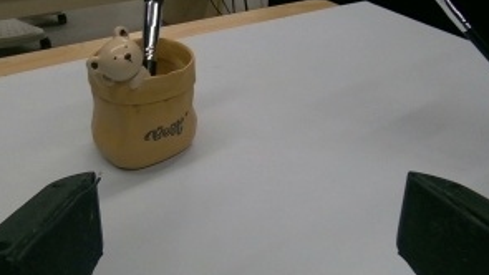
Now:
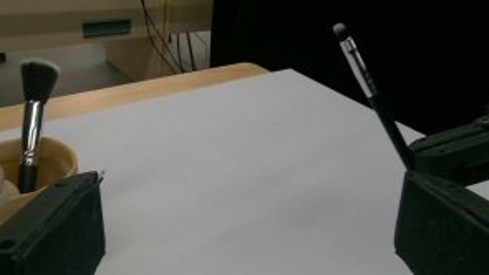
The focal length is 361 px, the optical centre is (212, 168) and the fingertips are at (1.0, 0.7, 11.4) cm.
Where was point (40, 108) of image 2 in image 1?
[158, 9]
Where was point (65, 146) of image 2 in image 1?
[181, 44]
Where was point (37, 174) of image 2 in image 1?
[156, 69]
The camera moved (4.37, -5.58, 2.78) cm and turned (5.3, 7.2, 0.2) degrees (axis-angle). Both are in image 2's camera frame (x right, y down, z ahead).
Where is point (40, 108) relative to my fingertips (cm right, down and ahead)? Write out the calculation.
Same point in image 1: (158, 9)
Lens distortion: small
Corrected for the turn = (158, 9) rotated by (-5.3, -7.2, -0.2) degrees = (113, 44)
Shift in x = 113 - 40 = 73 px
Pixels from centre = 113 - 212 = -99 px
Depth = (focal length * move right - pixels from centre * move ahead) / shift = (361 * 4.37 - (-99) * 2.78) / 73 = (1577.57 - (-275.22)) / 73 = 1852.79 / 73 = 25.4 cm
Right of the camera ~ -12.3 cm
Down from the camera ~ -4.3 cm
Offset = (right, down, depth) - fingertips = (-12.3, -4.3, 25.4) - (1.0, 0.7, 11.4) = (-13.3, -5.0, 14.0) cm
Between the fingers? no
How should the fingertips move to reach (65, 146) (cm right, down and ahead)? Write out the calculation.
Same point in image 1: (181, 44)
Lens distortion: small
Corrected for the turn = (181, 44) rotated by (-5.3, -7.2, -0.2) degrees = (136, 79)
Shift in x = 136 - 65 = 71 px
Pixels from centre = 136 - 212 = -76 px
Depth = (focal length * move right - pixels from centre * move ahead) / shift = (361 * 4.37 - (-76) * 2.78) / 71 = (1577.57 - (-211.28)) / 71 = 1788.85 / 71 = 25.2 cm
Right of the camera = (x - centre x) * depth / focal length = (65 - 212) * 25.2 / 361 = -10.3 cm
Down from the camera = (y - centre y) * depth / focal length = (146 - 168) * 25.2 / 361 = -1.5 cm
Offset = (right, down, depth) - fingertips = (-10.3, -1.5, 25.2) - (1.0, 0.7, 11.4) = (-11.3, -2.2, 13.8) cm
Between the fingers? no
